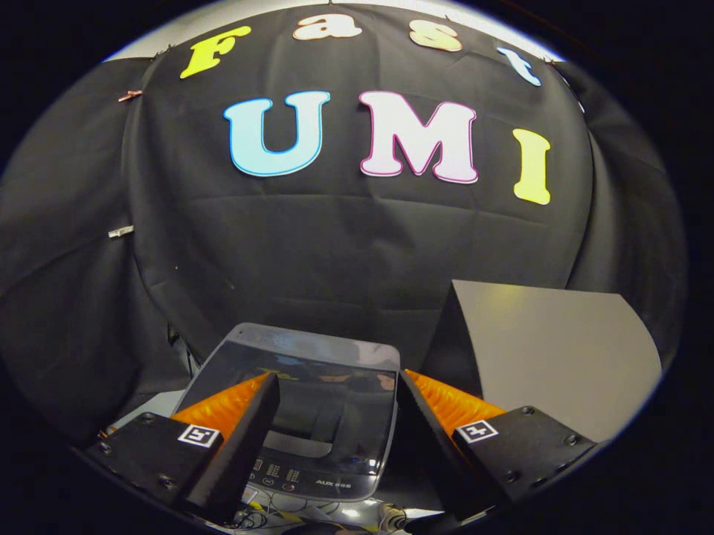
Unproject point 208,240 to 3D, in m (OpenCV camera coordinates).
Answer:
(-0.511, -0.114, 0.730)

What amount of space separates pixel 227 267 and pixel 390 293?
575 millimetres

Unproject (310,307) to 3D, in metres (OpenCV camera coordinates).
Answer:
(-0.161, 0.162, 0.828)

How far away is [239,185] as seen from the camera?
0.657 m

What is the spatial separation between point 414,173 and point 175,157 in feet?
2.635

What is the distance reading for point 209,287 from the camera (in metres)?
0.818

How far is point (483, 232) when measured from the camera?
689 millimetres

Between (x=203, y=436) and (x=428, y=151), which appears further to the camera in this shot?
(x=428, y=151)

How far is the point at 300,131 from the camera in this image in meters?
0.587

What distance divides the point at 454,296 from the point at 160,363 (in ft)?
4.240

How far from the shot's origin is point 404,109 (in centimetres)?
54.8

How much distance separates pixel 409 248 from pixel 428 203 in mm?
165

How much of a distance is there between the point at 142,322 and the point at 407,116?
135.8 centimetres

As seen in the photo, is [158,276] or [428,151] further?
[158,276]

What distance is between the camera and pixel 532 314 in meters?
0.232

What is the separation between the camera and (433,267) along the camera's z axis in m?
0.745

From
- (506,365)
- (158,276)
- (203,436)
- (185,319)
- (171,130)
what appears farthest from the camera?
(185,319)

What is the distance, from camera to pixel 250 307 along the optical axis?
83.9cm

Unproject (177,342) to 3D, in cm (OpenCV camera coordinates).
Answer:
(-85.5, 40.5, 88.2)

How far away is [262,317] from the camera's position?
0.855 meters

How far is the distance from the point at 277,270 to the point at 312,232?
195 mm

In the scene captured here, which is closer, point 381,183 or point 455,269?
point 381,183

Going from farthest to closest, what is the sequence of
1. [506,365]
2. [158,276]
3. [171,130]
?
[158,276] → [171,130] → [506,365]
